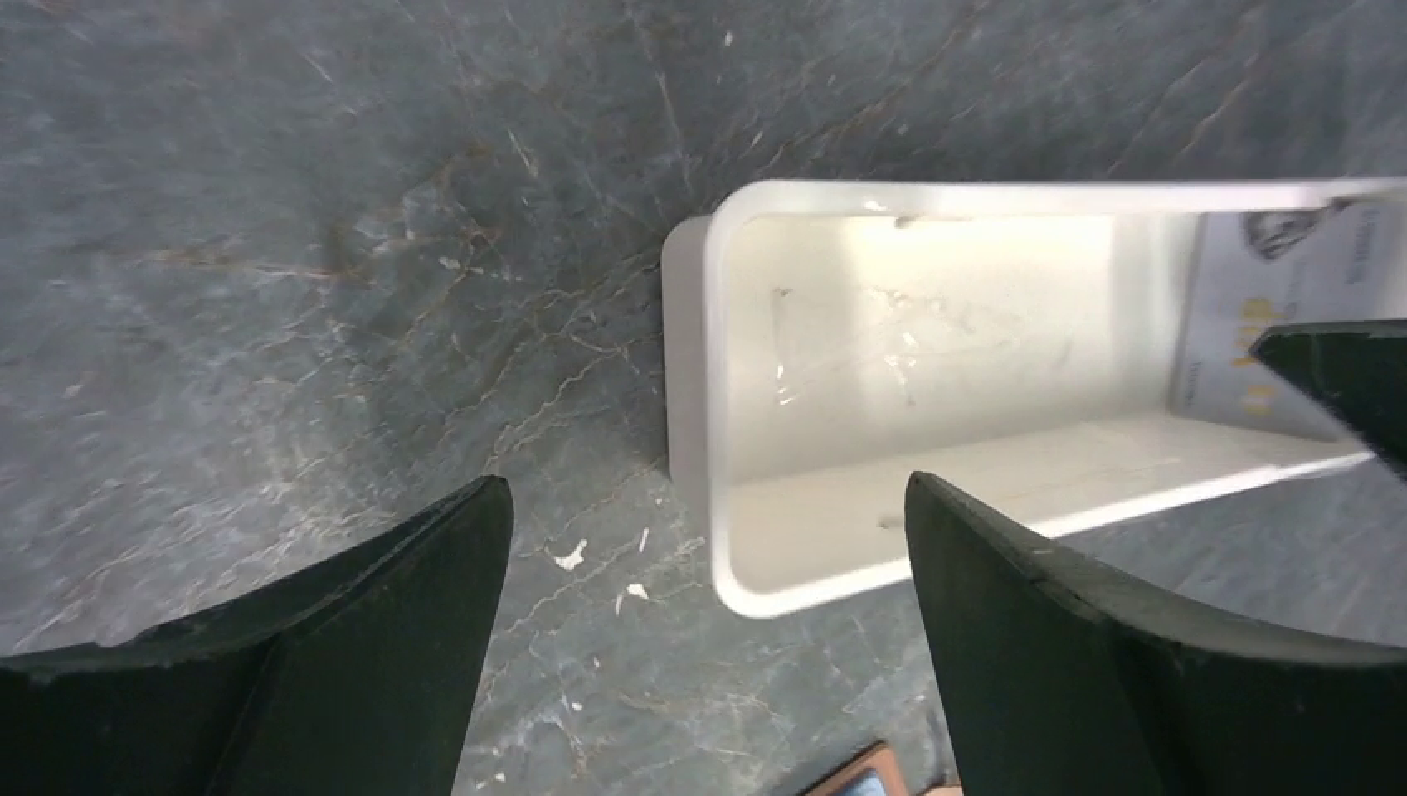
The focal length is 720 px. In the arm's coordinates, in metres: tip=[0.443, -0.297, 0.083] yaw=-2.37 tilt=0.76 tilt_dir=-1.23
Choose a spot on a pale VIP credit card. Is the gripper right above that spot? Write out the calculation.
Pale VIP credit card: pixel (1291, 266)
Where the gripper would land: (690, 476)
Gap right in the picture ~ 0.247 m
Gap up in the picture ~ 0.042 m
Picture right, in the arm's axes = (cos(yaw), sin(yaw)) = (cos(-2.37), sin(-2.37)) = (-0.717, -0.697)
Picture up, in the arm's axes = (-sin(yaw), cos(yaw)) = (0.697, -0.717)
Move = gap right * picture right + gap up * picture up = 0.247 * (-0.717, -0.697) + 0.042 * (0.697, -0.717) = (-0.148, -0.202) m
New position = tip + move = (0.443, -0.297) + (-0.148, -0.202) = (0.295, -0.499) m
Length of the move = sqrt((-0.148)**2 + (-0.202)**2) = 0.250 m
Lined up (within 0.02 m)? 0.250 >= 0.02, so no
